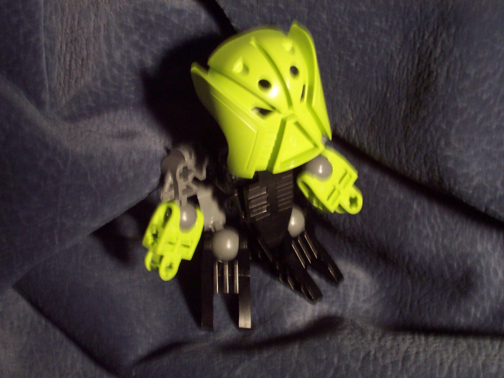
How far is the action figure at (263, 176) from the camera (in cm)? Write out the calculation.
Edges: (250, 30), (248, 329)
Actual span: about 9.7 cm
Apparent span = sqrt((250 - 248)^2 + (329 - 30)^2) = 299 px
Focal length: about 920 px
Depth = focal length * actual span / apparent span = 920 * 9.7 / 299 = 29.8 cm
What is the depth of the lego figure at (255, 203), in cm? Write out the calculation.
Edges: (249, 30), (247, 329)
Actual span: about 9.7 cm
Apparent span = sqrt((249 - 247)^2 + (329 - 30)^2) = 299 px
Depth = focal length * actual span / apparent span = 920 * 9.7 / 299 = 29.8 cm
